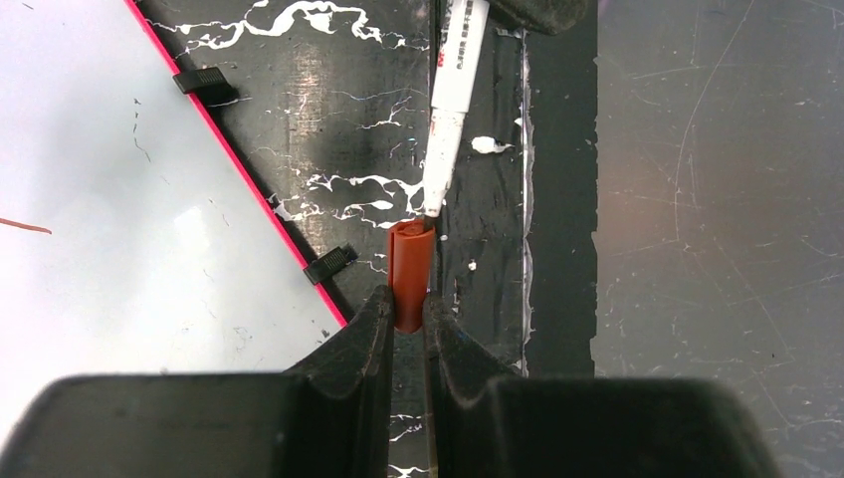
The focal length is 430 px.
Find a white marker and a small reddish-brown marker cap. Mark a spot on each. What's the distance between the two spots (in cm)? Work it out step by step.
White marker: at (464, 24), depth ≈ 10.1 cm
Small reddish-brown marker cap: at (408, 238), depth ≈ 12.3 cm
Gap across the image ≈ 5.2 cm
Depth gap = 12.3 - 10.1 = 2.2 cm
Distance = sqrt(gap across the image^2 + depth gap^2) = sqrt(5.2^2 + 2.2^2) = 5.6 cm
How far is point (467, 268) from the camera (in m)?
0.322
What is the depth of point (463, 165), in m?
0.320
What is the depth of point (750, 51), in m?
0.323
